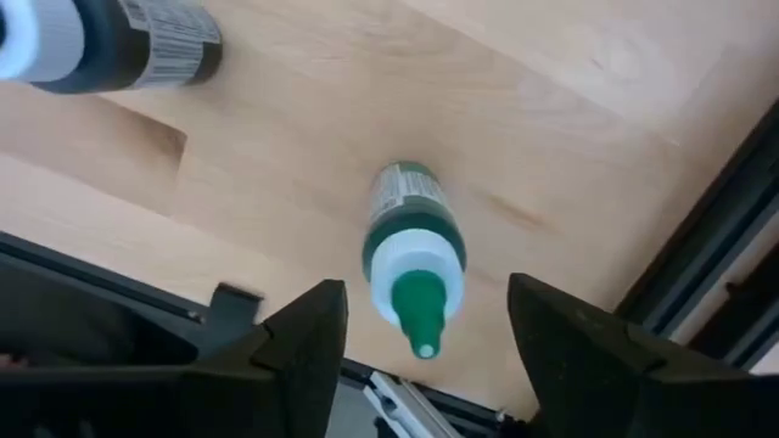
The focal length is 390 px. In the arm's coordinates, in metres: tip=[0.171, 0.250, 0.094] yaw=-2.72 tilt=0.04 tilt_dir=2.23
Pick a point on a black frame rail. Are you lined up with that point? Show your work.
Black frame rail: at (718, 243)
Spot straight below the gripper: (429, 288)
Offset right in the picture ≈ 0.150 m
Offset up in the picture ≈ -0.024 m, after correcting for the viewing angle (in raw pixels, the point is above the landing spot)
Picture right, in the arm's axes = (cos(yaw), sin(yaw)) = (cos(-2.72), sin(-2.72)) = (-0.912, -0.409)
Picture up, in the arm's axes = (-sin(yaw), cos(yaw)) = (0.409, -0.912)
Move = offset right * picture right + offset up * picture up = 0.150 * (-0.912, -0.409) + (-0.024) * (0.409, -0.912) = (-0.147, -0.039) m
Target = tip + move = (0.171, 0.250) + (-0.147, -0.039) = (0.024, 0.211) m
Distance to move = sqrt((-0.147)^2 + (-0.039)^2) = 0.152 m
Lined up (within 0.02 m)? 0.152 >= 0.02, so no
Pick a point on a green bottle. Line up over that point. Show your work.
Green bottle: at (414, 243)
Spot straight below the gripper: (429, 288)
Offset right in the picture ≈ -0.004 m
Offset up in the picture ≈ 0.011 m
Picture right, in the arm's axes = (cos(yaw), sin(yaw)) = (cos(-2.72), sin(-2.72)) = (-0.912, -0.409)
Picture up, in the arm's axes = (-sin(yaw), cos(yaw)) = (0.409, -0.912)
Move = offset right * picture right + offset up * picture up = -0.004 * (-0.912, -0.409) + 0.011 * (0.409, -0.912) = (0.008, -0.008) m
Target = tip + move = (0.171, 0.250) + (0.008, -0.008) = (0.179, 0.242) m
Distance to move = sqrt(0.008^2 + (-0.008)^2) = 0.011 m
Lined up to begin with (within 0.02 m)? 0.011 < 0.02, so yes
